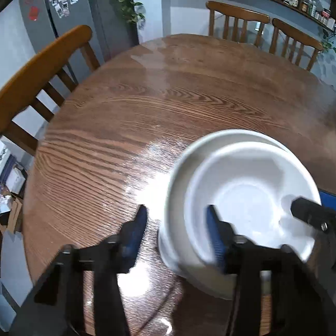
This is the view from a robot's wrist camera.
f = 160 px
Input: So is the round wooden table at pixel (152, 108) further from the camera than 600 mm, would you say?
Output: no
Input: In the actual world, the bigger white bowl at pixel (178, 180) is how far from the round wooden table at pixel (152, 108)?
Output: approx. 170 mm
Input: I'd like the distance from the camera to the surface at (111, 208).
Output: approx. 179 mm
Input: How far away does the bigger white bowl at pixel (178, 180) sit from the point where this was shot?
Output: approx. 118 mm
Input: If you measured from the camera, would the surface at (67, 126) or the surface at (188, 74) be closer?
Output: the surface at (67, 126)
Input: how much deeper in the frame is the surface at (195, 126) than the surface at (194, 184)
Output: approx. 103 mm
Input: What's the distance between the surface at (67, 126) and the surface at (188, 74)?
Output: approx. 263 mm
